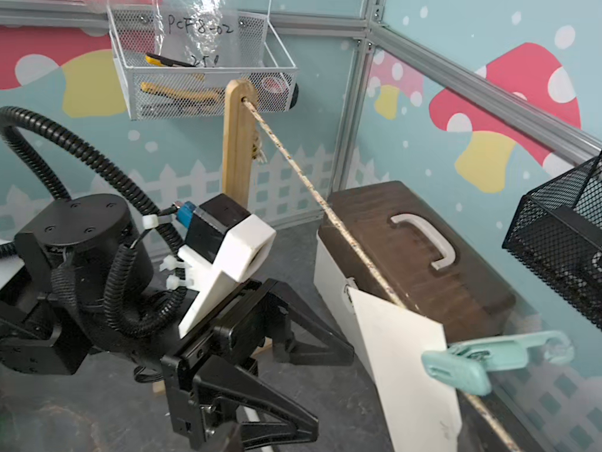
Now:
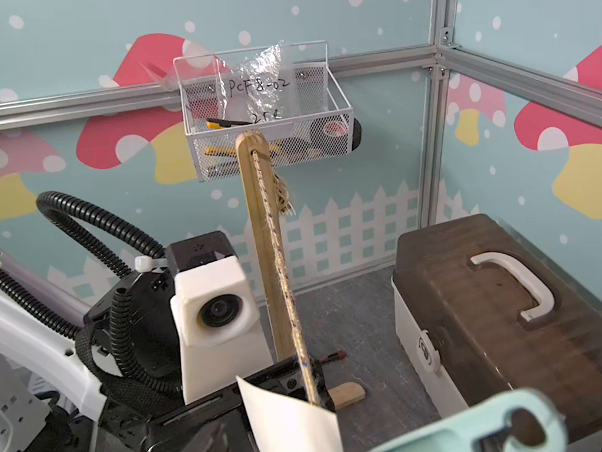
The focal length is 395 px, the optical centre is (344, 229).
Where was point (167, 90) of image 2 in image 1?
[92, 11]
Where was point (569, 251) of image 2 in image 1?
[462, 217]
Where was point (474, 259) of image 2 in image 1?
[394, 219]
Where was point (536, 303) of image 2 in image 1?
[442, 256]
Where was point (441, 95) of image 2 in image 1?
[366, 68]
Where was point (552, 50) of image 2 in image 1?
[468, 48]
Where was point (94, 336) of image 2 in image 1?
moved
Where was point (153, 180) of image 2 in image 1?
[59, 110]
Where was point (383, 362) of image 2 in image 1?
hidden
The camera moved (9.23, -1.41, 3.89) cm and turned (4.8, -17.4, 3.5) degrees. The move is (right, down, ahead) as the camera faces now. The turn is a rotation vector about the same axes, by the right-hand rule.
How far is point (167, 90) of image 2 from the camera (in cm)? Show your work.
Match in image 1: (92, 11)
Lens distortion: small, but non-square pixels can throw off triangulation
Estimated depth ~ 62.8 cm
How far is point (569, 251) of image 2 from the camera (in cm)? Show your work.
Match in image 1: (462, 217)
Lens distortion: small
Without the rotation = (462, 217) rotated by (-4.8, 17.4, -3.5) degrees = (611, 239)
Parallax in x = 611 - 569 = 42 px
Pixels from centre = 611 - 344 = 267 px
Depth = (focal length * move right - pixels from centre * move ahead) / parallax = (395 * 9.23 - 267 * 3.89) / 42 = (3645.85 - 1038.63) / 42 = 2607.22 / 42 = 62.1 cm
